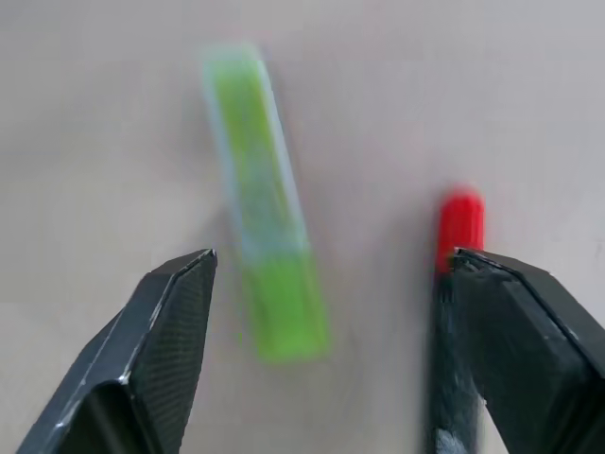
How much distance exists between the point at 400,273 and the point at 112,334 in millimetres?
105

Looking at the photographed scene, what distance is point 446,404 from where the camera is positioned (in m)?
0.13

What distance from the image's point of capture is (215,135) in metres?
0.14

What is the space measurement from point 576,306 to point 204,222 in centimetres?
10.7

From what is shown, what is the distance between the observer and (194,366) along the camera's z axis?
0.08m

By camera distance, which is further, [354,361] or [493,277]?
[354,361]

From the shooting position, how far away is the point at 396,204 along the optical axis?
14.6 cm

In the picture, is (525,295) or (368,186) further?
(368,186)

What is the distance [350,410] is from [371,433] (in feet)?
0.03

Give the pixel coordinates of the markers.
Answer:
(269, 209)

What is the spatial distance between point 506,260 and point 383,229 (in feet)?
0.21

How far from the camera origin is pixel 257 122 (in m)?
0.14

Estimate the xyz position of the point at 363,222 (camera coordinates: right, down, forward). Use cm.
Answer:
(2.5, -0.2, 14.2)

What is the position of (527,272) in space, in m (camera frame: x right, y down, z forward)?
(0.045, 0.009, 0.073)

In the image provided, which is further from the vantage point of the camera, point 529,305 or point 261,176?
point 261,176

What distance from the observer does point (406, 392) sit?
5.25 inches

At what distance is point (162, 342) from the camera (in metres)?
0.07

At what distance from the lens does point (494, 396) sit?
0.07m
